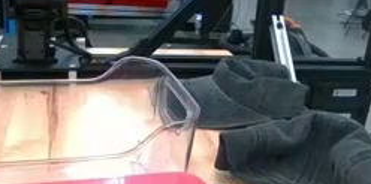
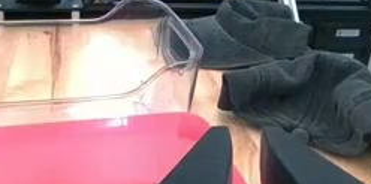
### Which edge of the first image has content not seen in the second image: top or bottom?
top

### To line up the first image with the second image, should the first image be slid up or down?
up

